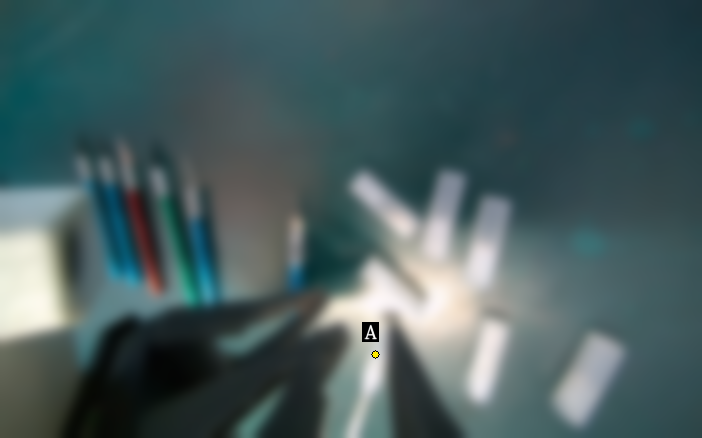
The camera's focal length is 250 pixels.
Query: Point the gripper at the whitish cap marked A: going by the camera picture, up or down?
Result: down
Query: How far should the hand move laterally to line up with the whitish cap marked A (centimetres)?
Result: right: 1.4 cm
